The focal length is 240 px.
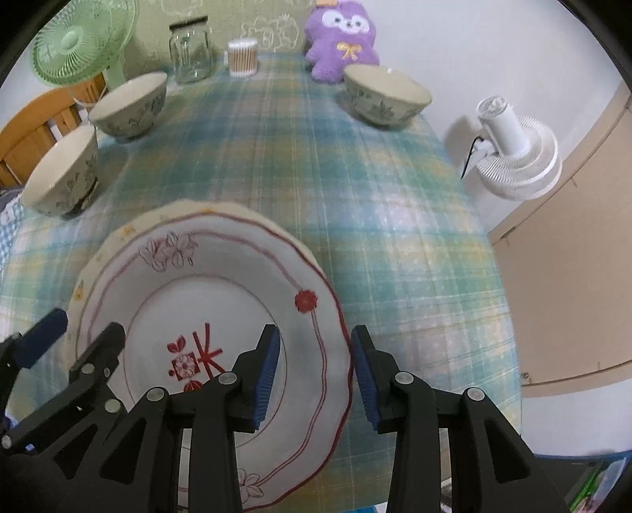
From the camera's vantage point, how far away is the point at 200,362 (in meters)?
0.127

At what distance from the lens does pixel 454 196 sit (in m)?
0.260

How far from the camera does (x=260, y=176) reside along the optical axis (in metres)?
0.228

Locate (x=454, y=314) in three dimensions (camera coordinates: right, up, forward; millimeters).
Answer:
(129, -41, 196)

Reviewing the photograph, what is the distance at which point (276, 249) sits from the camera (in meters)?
0.122

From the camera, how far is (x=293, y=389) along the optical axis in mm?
109

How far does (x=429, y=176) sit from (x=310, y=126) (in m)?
0.165

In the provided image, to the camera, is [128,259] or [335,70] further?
[335,70]

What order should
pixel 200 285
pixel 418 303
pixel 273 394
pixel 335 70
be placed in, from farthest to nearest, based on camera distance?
pixel 335 70
pixel 418 303
pixel 200 285
pixel 273 394

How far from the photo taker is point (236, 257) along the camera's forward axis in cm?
13.1

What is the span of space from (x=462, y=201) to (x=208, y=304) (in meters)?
0.301

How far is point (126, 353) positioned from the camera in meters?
0.122

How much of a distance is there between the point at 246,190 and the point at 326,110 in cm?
19.2

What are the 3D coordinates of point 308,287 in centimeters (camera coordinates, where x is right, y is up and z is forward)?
(-0.3, -0.8, 11.6)

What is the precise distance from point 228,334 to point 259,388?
6.7 cm

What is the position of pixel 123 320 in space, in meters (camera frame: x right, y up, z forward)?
(-0.131, -0.034, 0.126)

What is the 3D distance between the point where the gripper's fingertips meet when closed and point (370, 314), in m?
0.072

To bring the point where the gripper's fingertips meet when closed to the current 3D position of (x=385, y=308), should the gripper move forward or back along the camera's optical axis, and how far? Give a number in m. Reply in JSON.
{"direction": "forward", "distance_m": 0.061}

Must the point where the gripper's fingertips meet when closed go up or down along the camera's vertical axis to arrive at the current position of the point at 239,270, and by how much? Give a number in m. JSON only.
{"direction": "up", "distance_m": 0.037}

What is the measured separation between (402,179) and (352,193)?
7.3 cm

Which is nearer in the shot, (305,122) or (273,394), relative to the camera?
(273,394)

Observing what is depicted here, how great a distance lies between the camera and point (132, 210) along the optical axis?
0.195 metres

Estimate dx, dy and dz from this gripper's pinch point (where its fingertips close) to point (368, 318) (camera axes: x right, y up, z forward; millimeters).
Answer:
(41, -1, 56)

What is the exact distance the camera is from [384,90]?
0.929ft

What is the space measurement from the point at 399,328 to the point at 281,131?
10.09 inches

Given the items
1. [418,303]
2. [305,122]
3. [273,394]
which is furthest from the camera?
[305,122]

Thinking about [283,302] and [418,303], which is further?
[418,303]
